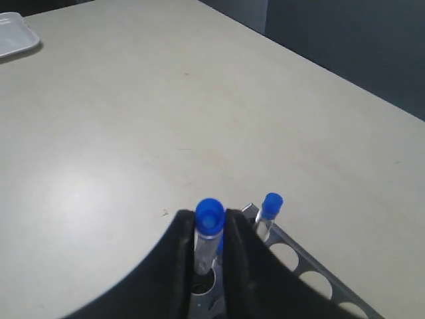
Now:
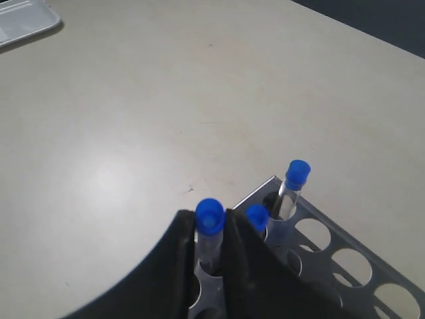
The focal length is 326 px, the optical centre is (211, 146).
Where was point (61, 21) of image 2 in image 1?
[40, 42]
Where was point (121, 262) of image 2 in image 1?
[95, 286]
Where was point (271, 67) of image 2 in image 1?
[244, 98]
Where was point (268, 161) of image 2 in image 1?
[239, 188]
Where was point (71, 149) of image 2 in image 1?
[47, 172]
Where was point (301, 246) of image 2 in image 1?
hidden
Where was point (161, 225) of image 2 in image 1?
[136, 249]
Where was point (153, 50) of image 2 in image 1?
[132, 76]
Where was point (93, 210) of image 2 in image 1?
[68, 233]
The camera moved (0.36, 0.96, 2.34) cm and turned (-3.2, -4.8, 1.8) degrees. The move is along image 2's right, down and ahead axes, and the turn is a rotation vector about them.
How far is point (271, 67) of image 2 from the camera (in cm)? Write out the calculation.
Same point in image 1: (244, 98)
Lens distortion: small
With the camera's turn undone = (244, 98) rotated by (3.2, 4.8, -1.8) degrees = (271, 77)
Shift in y = 77 - 67 = 10 px
Pixels from centre = 77 - 146 = -69 px
Depth = (focal length * move down - pixels from centre * move ahead) / shift = (326 * 0.96 - (-69) * 2.34) / 10 = (312.96 - (-161.46)) / 10 = 474.42 / 10 = 47.4 cm
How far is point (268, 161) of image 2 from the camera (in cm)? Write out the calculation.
Same point in image 1: (239, 188)
Lens distortion: small
With the camera's turn undone = (239, 188) rotated by (3.2, 4.8, -1.8) degrees = (268, 169)
Shift in y = 169 - 161 = 8 px, too small to triangulate
Depth by eye ≈ 34.4 cm
